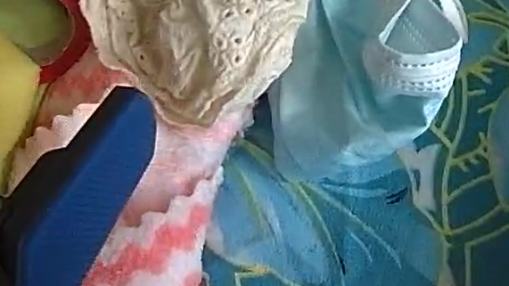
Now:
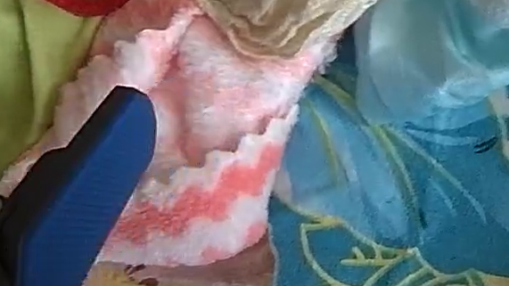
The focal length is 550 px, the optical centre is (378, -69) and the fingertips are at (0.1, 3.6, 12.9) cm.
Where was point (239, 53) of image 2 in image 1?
[165, 122]
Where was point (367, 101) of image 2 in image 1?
[283, 161]
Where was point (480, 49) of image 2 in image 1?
[380, 112]
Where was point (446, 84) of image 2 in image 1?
[349, 146]
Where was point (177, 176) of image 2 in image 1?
[117, 235]
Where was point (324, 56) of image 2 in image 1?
[242, 122]
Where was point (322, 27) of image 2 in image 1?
[233, 99]
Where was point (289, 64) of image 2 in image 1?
[210, 131]
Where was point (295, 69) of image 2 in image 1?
[216, 135]
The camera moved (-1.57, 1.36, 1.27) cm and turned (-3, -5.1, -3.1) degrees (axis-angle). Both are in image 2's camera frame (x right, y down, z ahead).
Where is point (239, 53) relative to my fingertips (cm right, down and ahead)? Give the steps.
Same point in image 1: (165, 122)
Lens distortion: too large to triangulate
Estimated depth ≈ 15.4 cm
Right of the camera ≈ -4.1 cm
Down from the camera ≈ 3.6 cm
From the fingertips = (right, down, depth) − fingertips = (-4.1, 3.6, 15.4) − (0.1, 3.6, 12.9) = (-4.2, 0.0, 2.5) cm
Between the fingers? no
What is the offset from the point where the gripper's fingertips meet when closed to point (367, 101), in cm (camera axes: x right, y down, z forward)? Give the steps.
Same point in image 1: (283, 161)
Lens distortion: too large to triangulate
Estimated depth ≈ 15.4 cm
Right of the camera = (x − centre x) × depth / focal length = (367 − 378) × 15.4 / 550 = -0.3 cm
Down from the camera = (y − centre y) × depth / focal length = (101 − (-69)) × 15.4 / 550 = 4.8 cm
From the fingertips = (right, down, depth) − fingertips = (-0.3, 4.8, 15.4) − (0.1, 3.6, 12.9) = (-0.4, 1.2, 2.5) cm
Between the fingers? no
